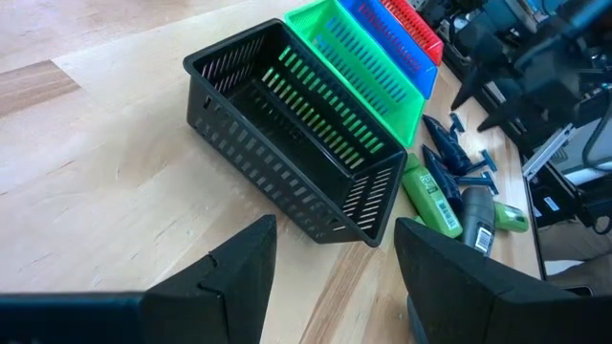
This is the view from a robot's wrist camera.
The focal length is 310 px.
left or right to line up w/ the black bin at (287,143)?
Left
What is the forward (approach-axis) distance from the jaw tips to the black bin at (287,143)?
Roughly 16.8 cm
